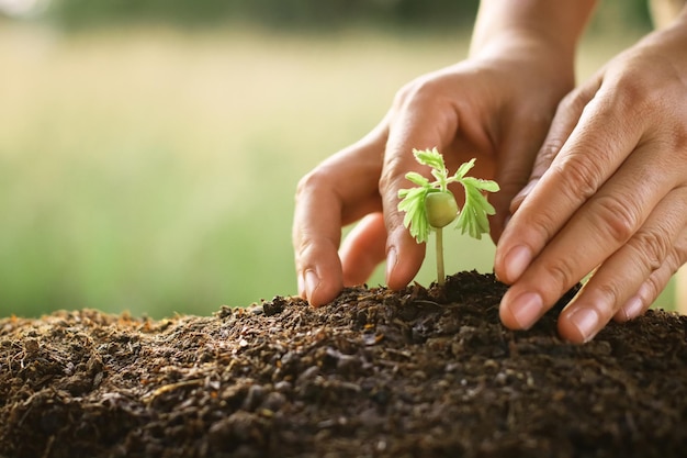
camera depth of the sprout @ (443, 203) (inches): 16
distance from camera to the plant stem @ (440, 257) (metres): 0.44
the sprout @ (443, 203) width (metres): 0.04
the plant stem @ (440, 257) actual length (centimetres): 2
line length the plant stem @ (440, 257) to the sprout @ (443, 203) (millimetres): 31
